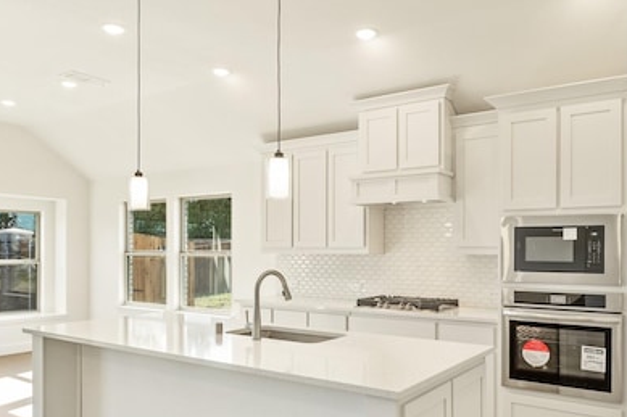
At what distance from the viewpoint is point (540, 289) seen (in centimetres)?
376

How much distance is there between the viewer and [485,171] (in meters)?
4.39

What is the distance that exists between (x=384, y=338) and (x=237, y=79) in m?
3.07

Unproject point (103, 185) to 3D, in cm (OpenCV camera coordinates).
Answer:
(-301, -31, 801)

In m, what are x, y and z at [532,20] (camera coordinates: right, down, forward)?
(1.49, -1.27, 3.77)

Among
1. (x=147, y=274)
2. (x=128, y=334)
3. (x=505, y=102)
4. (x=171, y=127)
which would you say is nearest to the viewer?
(x=128, y=334)

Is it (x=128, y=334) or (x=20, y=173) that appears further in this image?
(x=20, y=173)

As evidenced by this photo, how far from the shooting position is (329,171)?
5.32 metres

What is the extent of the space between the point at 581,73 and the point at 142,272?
5.99 meters

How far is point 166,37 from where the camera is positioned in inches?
169

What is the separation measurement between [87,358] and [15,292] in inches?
194

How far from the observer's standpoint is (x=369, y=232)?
5100 millimetres

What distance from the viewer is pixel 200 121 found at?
602cm

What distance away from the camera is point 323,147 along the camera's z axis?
5379mm

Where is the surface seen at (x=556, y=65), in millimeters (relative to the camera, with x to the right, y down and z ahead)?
(1822, -1063, 4115)

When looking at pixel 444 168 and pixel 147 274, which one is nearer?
pixel 444 168

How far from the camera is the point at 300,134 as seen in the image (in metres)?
5.84

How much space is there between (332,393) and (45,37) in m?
3.61

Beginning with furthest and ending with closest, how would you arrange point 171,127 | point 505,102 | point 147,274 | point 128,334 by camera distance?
point 147,274 → point 171,127 → point 505,102 → point 128,334

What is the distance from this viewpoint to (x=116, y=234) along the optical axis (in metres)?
7.84

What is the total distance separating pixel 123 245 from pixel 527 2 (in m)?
6.17

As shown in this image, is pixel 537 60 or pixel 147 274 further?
pixel 147 274

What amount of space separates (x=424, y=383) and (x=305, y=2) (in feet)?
8.56
